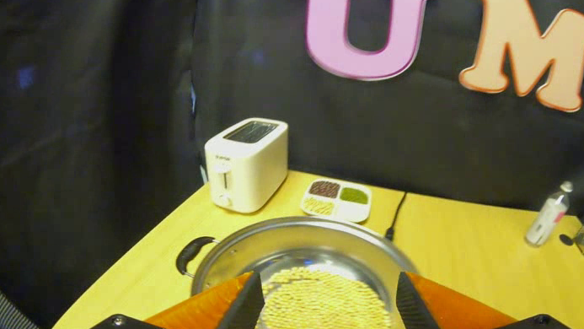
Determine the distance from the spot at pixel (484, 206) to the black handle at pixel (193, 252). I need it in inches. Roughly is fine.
Roughly 28 inches in a straight line.

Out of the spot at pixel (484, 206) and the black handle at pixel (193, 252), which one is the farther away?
The spot at pixel (484, 206) is deeper.

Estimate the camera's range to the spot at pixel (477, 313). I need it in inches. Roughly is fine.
3 inches, roughly.

